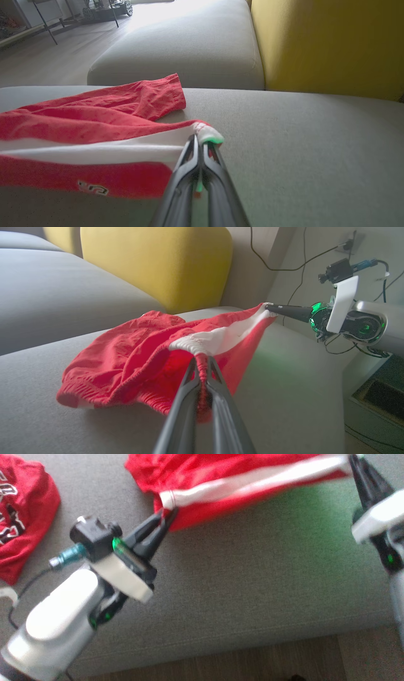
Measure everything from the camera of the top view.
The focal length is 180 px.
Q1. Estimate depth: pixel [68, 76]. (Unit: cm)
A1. 125 centimetres

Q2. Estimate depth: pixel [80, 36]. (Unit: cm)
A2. 189 centimetres

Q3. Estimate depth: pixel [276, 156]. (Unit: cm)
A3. 22 centimetres

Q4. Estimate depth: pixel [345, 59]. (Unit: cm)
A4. 35 centimetres

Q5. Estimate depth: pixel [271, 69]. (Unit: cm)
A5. 45 centimetres

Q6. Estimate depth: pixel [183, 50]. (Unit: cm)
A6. 54 centimetres

